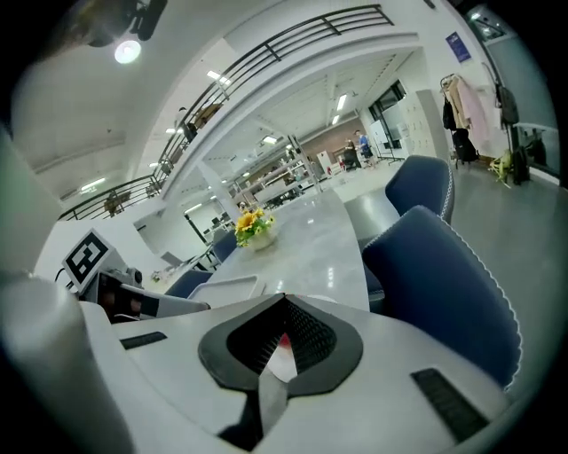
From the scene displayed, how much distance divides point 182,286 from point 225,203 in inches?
107.97

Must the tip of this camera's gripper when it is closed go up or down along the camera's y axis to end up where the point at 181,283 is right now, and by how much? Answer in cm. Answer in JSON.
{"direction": "down", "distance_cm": 23.1}

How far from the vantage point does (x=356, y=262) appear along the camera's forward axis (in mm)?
264

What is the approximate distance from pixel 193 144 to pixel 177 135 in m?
0.97

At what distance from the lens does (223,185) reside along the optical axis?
2.98m

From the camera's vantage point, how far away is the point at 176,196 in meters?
3.58

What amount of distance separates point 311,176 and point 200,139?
8.094 ft

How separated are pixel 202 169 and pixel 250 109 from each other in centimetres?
170.1

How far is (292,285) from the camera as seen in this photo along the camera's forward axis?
310mm

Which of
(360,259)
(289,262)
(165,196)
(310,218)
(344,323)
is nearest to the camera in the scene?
(344,323)

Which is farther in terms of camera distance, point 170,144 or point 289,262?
point 170,144

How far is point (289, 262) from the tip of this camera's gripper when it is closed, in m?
0.30

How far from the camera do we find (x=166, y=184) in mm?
3068

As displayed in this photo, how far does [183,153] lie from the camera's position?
96.72 inches

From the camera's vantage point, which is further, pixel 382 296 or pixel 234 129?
pixel 234 129

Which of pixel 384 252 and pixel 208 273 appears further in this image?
pixel 208 273

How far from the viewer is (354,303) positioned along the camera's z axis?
19.5 cm

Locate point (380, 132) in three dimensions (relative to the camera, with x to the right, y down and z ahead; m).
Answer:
(3.315, -3.417, 3.504)

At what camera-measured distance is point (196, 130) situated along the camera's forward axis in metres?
2.46

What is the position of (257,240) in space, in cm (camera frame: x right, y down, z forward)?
(-12.0, 4.6, 57.7)

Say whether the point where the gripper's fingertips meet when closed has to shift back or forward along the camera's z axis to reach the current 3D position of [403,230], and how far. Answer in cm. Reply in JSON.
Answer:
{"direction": "forward", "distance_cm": 11.4}

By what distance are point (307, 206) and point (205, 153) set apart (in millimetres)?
2956

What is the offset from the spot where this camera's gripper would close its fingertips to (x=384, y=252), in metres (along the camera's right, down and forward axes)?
(0.247, 0.000, 0.173)

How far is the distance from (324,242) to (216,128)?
3.08 meters

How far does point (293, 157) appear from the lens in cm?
241.6

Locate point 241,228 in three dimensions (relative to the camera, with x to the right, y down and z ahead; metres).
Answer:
(-0.186, -0.008, 0.559)

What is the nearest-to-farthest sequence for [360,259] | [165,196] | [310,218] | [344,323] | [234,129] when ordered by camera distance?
1. [344,323]
2. [360,259]
3. [310,218]
4. [234,129]
5. [165,196]
